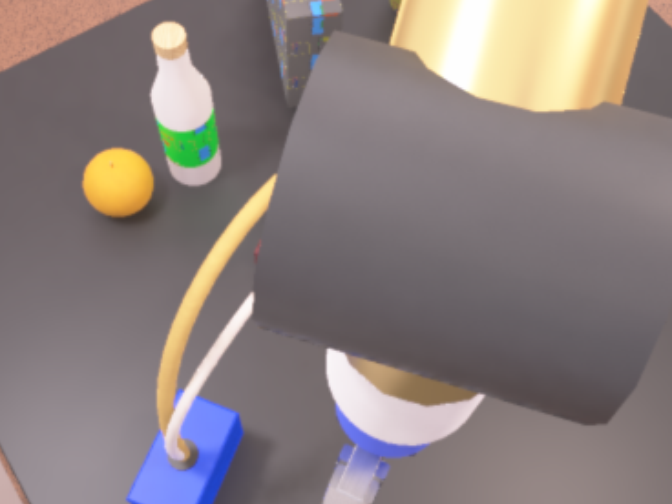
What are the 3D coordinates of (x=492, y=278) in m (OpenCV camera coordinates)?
(0.038, 0.006, 0.207)

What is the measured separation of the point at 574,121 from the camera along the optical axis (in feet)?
0.71

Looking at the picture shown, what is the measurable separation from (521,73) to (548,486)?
0.70 m

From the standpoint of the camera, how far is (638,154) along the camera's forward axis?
21.1cm

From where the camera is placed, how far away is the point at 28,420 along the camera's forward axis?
84.9 centimetres

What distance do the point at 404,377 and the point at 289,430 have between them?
0.60 meters

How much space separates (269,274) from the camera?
219 mm

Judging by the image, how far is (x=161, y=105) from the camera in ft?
2.74

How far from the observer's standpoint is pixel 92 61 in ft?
3.38

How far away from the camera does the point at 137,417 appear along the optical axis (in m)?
0.86

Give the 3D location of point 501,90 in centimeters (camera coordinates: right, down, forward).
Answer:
(4.3, -4.2, 21.8)

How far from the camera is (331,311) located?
0.731 feet

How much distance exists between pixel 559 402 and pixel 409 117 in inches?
3.36
